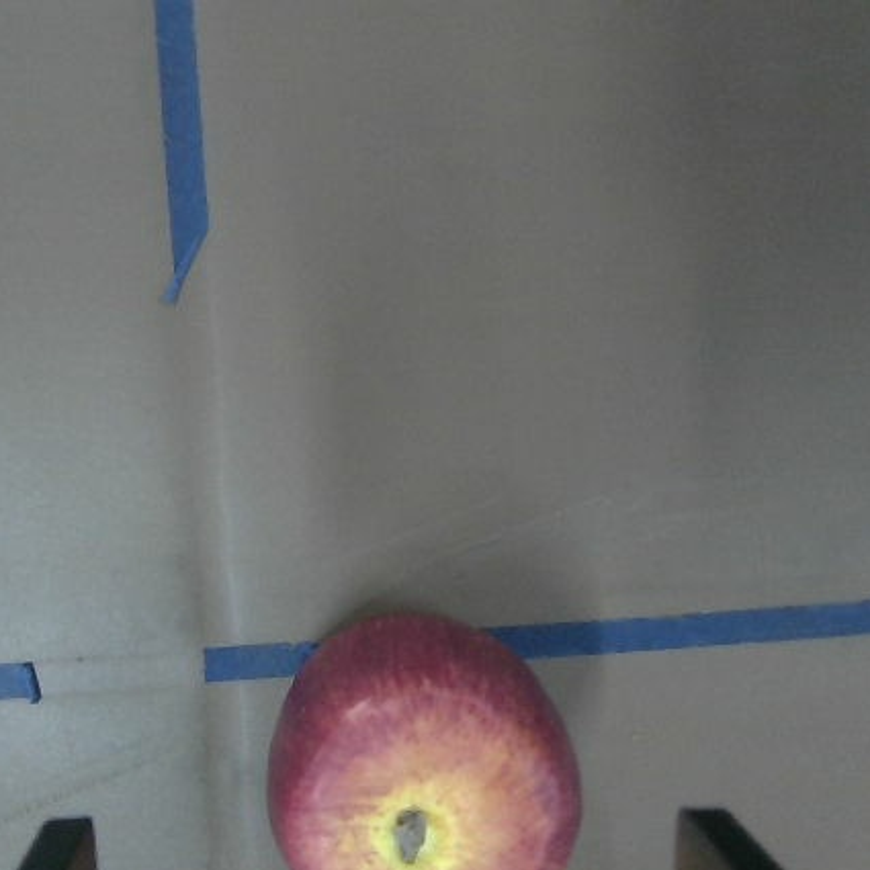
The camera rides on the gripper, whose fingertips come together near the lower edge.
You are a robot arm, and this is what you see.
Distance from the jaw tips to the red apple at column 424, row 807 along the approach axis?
4.5 centimeters
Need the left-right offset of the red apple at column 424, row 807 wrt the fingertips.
right by 1.3 centimeters
